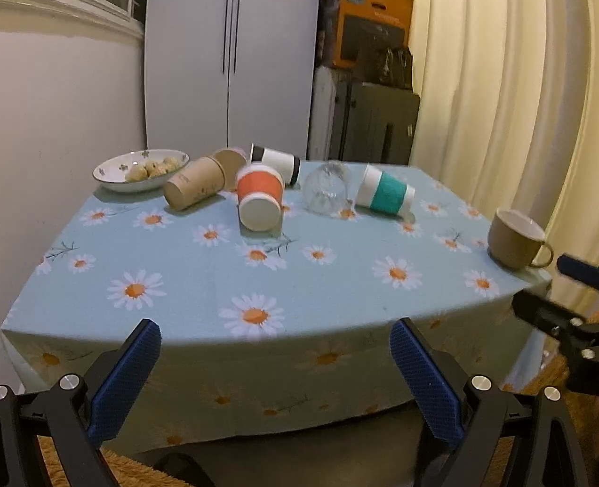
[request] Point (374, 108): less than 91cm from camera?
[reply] no
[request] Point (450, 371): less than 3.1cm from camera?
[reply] no
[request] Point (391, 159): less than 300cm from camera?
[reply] yes
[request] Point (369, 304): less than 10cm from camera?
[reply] no
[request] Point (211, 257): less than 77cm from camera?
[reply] yes
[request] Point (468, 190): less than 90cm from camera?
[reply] no
